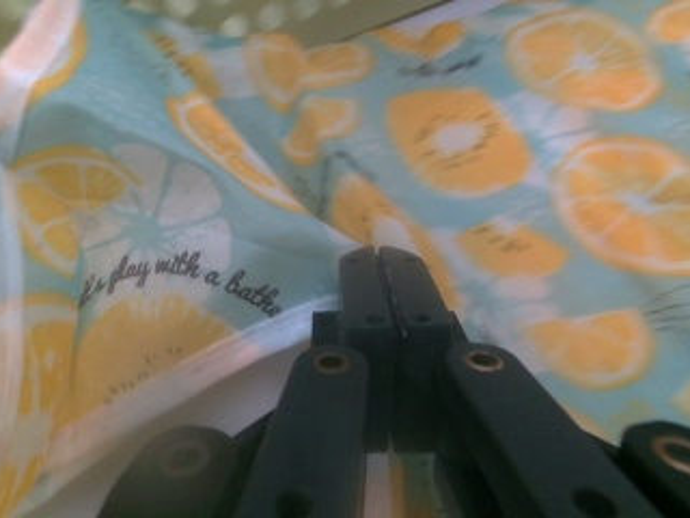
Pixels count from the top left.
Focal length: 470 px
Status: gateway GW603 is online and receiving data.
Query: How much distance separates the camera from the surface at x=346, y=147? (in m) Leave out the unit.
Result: 0.154
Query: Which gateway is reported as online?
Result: The gateway reported as online is GW603.
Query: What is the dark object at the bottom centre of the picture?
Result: A robot gripper
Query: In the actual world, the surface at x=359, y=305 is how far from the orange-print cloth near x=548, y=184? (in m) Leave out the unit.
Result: 0.084
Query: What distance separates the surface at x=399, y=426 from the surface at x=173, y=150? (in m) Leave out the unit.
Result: 0.098
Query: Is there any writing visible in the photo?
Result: Yes, there is dark cursive writing on the left side.
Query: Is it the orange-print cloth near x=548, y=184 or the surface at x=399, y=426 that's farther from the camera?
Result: orange-print cloth near x=548, y=184
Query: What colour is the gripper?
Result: The gripper is black.
